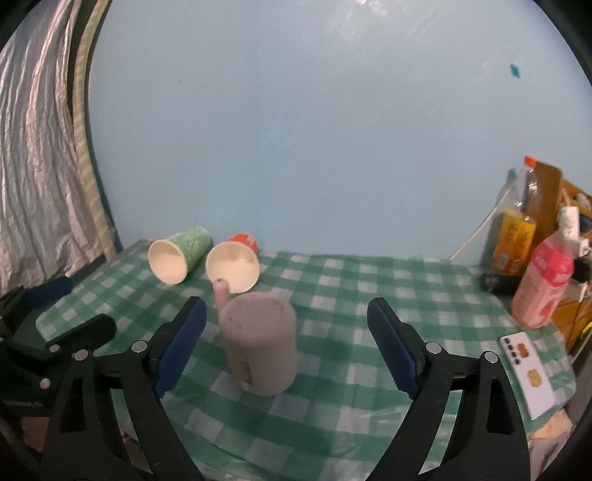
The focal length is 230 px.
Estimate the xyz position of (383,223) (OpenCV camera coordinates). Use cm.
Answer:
(18.6, -3.4, 41.6)

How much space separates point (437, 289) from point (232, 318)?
1.173 feet

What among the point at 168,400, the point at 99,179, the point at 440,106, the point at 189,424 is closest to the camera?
the point at 189,424

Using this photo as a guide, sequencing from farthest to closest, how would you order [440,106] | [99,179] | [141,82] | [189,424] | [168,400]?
[99,179], [141,82], [440,106], [168,400], [189,424]

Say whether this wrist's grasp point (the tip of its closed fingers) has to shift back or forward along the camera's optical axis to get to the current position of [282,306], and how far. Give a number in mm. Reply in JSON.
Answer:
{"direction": "forward", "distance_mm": 69}

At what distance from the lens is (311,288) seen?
1.226 ft

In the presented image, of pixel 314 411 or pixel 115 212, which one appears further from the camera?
pixel 115 212

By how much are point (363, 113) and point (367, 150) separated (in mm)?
67

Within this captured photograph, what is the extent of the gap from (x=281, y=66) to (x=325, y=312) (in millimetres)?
427

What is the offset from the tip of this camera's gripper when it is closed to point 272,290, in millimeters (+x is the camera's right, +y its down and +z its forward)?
(-26, 45, 243)

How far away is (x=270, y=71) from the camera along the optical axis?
1.095 feet

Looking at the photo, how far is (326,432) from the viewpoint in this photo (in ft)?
0.521

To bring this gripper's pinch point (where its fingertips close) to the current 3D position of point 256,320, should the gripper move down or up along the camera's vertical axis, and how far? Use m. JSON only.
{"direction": "down", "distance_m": 0.030}

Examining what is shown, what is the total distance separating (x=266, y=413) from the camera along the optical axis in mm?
181

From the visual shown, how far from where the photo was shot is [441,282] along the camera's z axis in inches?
14.22

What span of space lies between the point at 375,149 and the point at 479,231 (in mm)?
296

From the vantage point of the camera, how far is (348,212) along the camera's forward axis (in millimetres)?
423

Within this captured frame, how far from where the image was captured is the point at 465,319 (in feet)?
0.870

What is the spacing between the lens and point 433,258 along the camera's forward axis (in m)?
0.419

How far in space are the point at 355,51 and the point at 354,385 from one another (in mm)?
500

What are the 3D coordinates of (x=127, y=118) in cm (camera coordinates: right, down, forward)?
(-41.3, -31.8, 42.2)

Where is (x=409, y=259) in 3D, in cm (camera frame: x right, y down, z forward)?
(25.8, 3.9, 43.4)

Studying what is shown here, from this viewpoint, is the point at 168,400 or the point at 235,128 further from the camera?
the point at 235,128

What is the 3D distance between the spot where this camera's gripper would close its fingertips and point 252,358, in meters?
0.081

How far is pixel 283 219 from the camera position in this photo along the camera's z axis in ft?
1.504

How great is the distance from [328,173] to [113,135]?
0.588 metres
